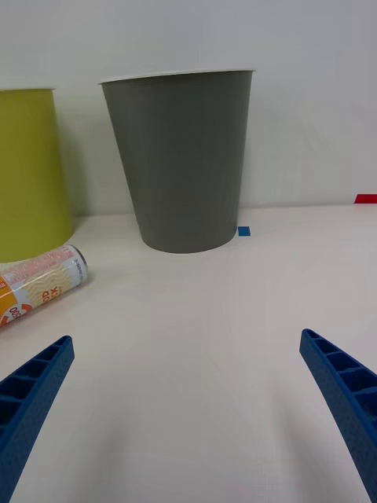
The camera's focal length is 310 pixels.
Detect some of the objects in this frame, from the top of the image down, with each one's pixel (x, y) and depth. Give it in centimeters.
- dark gray bin: [180, 138], 36.1 cm
- yellow-green bin: [35, 220], 45.6 cm
- beverage can: [25, 286], 32.3 cm

